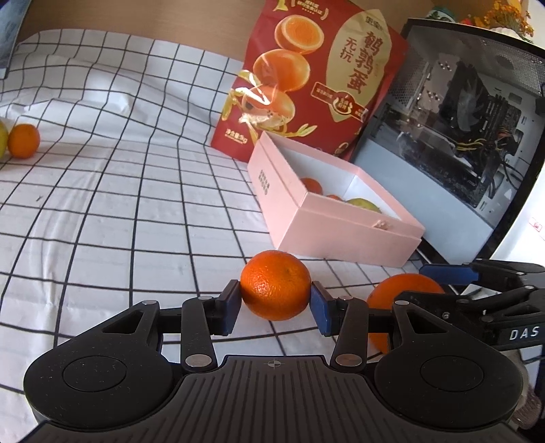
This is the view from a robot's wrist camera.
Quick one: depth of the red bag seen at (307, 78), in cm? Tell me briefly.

Around 35.4 centimetres.

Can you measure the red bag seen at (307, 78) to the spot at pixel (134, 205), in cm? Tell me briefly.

Approximately 31.4 centimetres.

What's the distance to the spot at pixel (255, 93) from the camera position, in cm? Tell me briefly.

Roughly 36.7 centimetres.

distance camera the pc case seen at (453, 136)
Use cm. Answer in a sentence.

The camera is 34.8 centimetres from the pc case seen at (453, 136).

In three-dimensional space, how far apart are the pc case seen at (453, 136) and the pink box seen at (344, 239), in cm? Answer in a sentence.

That's roughly 31.0 centimetres.

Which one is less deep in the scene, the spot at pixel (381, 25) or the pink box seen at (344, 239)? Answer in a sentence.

Pretty sure it's the pink box seen at (344, 239).

